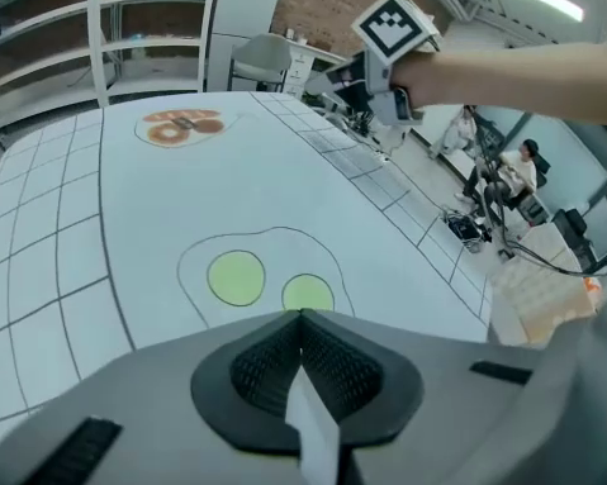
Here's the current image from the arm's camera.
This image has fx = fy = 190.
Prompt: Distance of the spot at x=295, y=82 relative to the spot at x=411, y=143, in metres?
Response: 2.24 meters

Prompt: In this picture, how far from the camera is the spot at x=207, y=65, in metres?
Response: 1.24 meters

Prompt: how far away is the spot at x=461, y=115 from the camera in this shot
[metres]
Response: 2.35 meters

